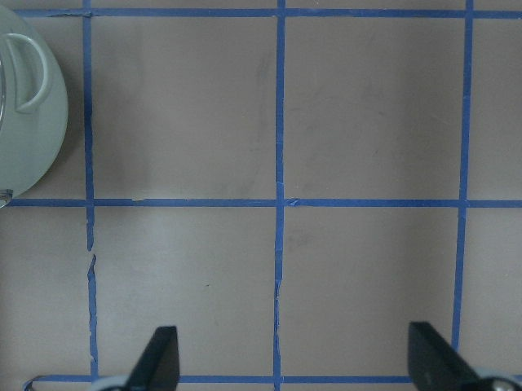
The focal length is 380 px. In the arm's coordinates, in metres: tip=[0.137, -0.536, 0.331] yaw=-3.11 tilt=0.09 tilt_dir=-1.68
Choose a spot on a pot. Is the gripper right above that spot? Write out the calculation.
Pot: at (33, 94)
Spot straight below the gripper: (271, 238)
Offset right in the image ≈ -0.232 m
Offset up in the image ≈ 0.162 m
Image right, in the arm's axes = (cos(yaw), sin(yaw)) = (cos(-3.11), sin(-3.11)) = (-1.000, -0.032)
Image up, in the arm's axes = (-sin(yaw), cos(yaw)) = (0.032, -1.000)
Move = offset right × image right + offset up × image up = -0.232 × (-1.000, -0.032) + 0.162 × (0.032, -1.000) = (0.237, -0.155) m
Goal = tip + move = (0.137, -0.536) + (0.237, -0.155) = (0.374, -0.691) m
Distance to move = √(0.237² + (-0.155)²) = 0.283 m
Lined up (within 0.02 m)? 0.283 ≥ 0.02, so no
